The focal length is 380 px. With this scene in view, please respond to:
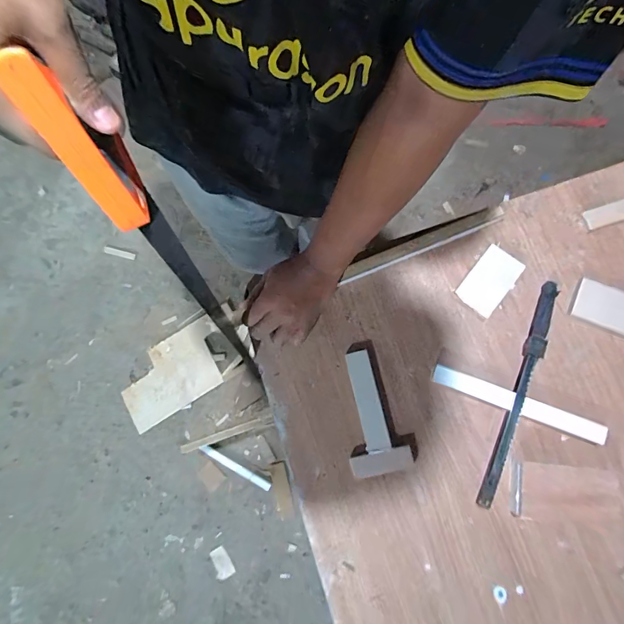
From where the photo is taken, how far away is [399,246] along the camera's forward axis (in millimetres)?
536

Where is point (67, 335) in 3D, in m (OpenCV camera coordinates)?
(-0.844, 0.083, 1.306)

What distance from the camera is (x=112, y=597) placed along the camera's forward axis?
3.799 feet

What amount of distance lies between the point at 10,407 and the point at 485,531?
149.1 cm

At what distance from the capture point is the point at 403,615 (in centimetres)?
46.2

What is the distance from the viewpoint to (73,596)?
1155 millimetres

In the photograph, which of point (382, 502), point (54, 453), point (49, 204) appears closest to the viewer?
point (382, 502)

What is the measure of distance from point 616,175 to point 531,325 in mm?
247

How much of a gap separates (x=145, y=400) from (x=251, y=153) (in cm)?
109.3

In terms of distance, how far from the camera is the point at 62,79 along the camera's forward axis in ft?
0.707

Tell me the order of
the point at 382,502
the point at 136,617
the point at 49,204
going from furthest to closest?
1. the point at 49,204
2. the point at 136,617
3. the point at 382,502

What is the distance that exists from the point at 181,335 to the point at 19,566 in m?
0.870

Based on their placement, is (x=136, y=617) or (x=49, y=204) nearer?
(x=136, y=617)

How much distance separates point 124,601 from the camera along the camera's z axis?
3.784ft

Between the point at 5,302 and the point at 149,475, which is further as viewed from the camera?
the point at 5,302

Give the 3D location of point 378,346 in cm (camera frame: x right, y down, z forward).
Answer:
(9.1, 4.8, 52.6)

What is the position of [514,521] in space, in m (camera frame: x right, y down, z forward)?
(0.251, 0.261, 0.475)

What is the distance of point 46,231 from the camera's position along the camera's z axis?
54.72 inches

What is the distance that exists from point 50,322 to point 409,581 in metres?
1.380

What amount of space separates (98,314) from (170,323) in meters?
0.267

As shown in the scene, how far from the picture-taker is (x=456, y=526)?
1.565 feet

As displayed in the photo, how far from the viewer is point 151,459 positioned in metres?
1.222

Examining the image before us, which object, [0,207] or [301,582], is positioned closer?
[301,582]
